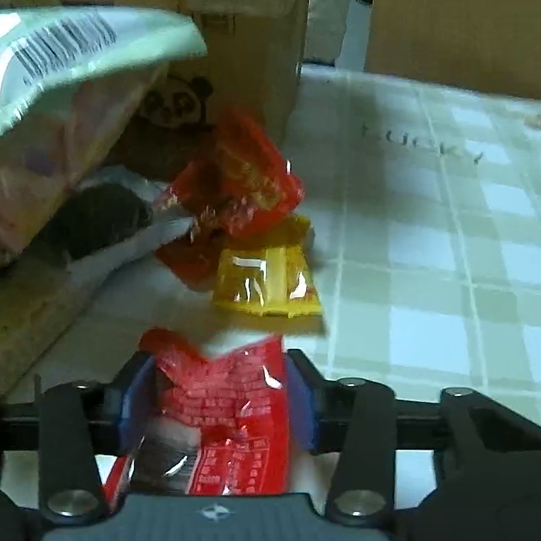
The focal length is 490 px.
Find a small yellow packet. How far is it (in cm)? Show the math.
Pixel: (265, 282)
Endpoints: (216, 279), (309, 266)
Size in the image = √((309 - 216)² + (279 - 266)²) = 94 px
Physical size ≈ 3.9 cm
Depth = focal length × physical size / size in the image = 490 × 3.9 / 94 = 20.3 cm
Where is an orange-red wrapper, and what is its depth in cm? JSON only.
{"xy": [239, 183], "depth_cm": 22.1}
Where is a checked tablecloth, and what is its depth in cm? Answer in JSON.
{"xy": [515, 269], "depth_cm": 21.5}
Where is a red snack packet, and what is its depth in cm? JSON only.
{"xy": [220, 400], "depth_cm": 12.6}
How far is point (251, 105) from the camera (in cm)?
22.8
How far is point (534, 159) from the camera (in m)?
0.30
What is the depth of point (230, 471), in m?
0.11
